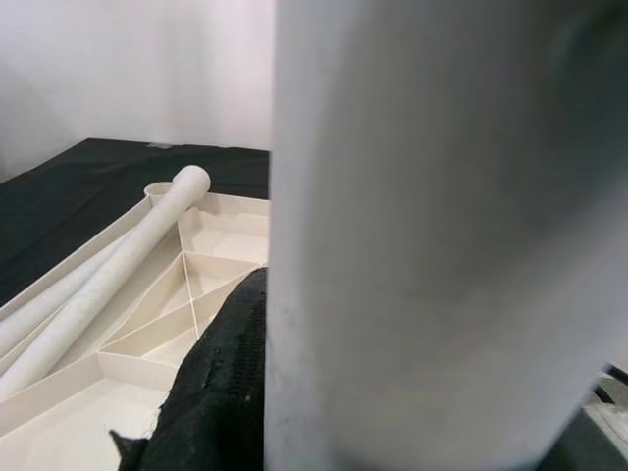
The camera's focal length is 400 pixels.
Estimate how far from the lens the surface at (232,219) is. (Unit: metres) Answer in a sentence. In this image, the depth of the surface at (232,219) is roughly 0.575 metres.
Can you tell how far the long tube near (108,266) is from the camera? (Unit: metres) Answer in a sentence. Seen from the camera, the long tube near (108,266) lies at a depth of 0.415 metres.
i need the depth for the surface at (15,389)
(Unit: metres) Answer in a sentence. The range from the camera to the surface at (15,389) is 0.319 metres.
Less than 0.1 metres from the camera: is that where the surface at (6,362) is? no
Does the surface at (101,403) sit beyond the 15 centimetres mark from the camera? yes
